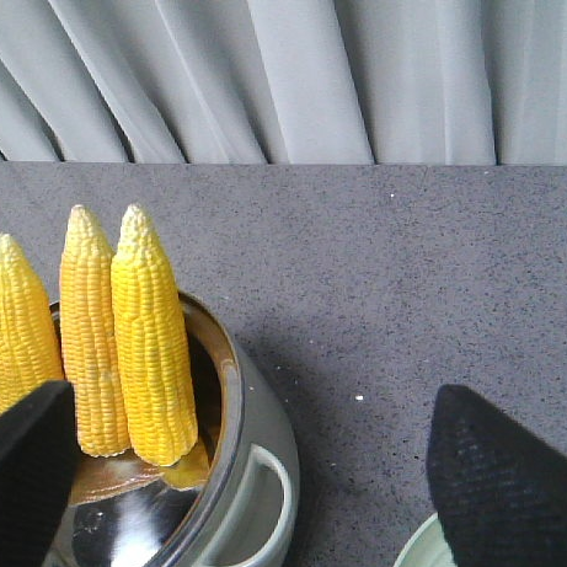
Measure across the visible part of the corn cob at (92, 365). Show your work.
Actual size ≈ 17.7 cm
Edge pixels: (79, 205), (100, 455)
Size in pixels = √((100 − 79)² + (455 − 205)²) = 251 px
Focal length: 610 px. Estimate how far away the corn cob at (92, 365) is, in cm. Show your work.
Depth = focal length × actual size / size in pixels = 610 × 17.7 / 251 = 43.0 cm
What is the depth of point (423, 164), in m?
0.636
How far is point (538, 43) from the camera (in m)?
0.510
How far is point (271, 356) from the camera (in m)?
0.533
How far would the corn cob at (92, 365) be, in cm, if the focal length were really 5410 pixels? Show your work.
Depth = focal length × actual size / size in pixels = 5410 × 17.7 / 251 = 381.5 cm
